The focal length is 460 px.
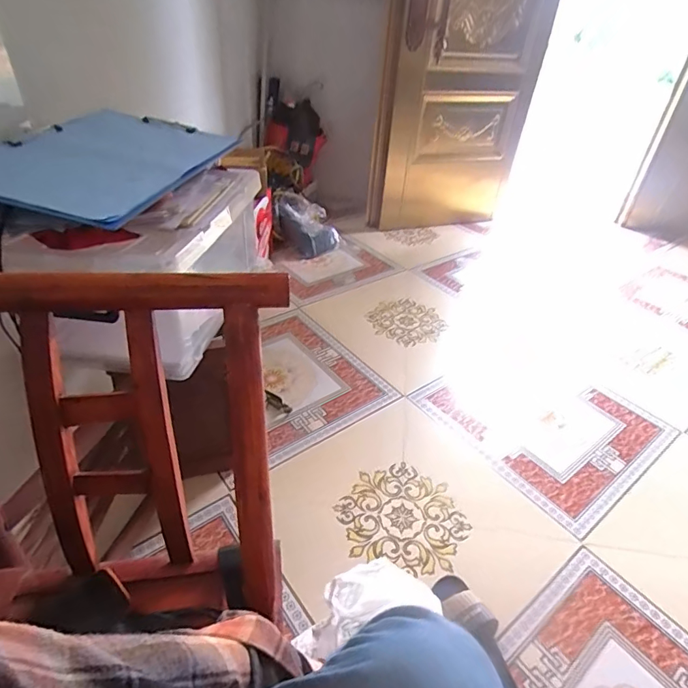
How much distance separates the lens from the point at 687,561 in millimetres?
1004

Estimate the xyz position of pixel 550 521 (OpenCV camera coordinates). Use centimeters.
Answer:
(48.0, 41.3, 105.8)

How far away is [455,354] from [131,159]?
1.12 meters

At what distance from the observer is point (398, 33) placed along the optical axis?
1682mm

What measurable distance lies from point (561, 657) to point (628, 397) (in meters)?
0.87

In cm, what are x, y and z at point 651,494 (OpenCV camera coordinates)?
(76.2, 37.3, 112.8)

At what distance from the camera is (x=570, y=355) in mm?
1593

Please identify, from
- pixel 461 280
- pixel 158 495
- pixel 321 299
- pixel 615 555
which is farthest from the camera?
pixel 461 280

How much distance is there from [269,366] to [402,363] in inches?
16.48

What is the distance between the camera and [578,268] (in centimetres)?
211.2

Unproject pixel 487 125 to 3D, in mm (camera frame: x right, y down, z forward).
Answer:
(632, -962, 2007)

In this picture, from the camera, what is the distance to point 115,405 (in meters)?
0.49

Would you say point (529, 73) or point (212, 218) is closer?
point (212, 218)

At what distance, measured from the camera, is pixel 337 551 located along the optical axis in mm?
956

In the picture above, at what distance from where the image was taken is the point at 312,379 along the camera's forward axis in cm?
135.9

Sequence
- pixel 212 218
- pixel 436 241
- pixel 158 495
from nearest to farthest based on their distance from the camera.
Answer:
pixel 158 495, pixel 212 218, pixel 436 241

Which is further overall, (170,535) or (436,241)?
(436,241)

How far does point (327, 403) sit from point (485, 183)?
1550mm

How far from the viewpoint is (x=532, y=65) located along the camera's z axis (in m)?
2.05

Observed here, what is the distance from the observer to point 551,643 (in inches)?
33.37

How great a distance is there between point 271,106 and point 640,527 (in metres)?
1.84

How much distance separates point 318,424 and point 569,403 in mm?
781

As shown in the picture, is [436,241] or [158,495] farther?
[436,241]
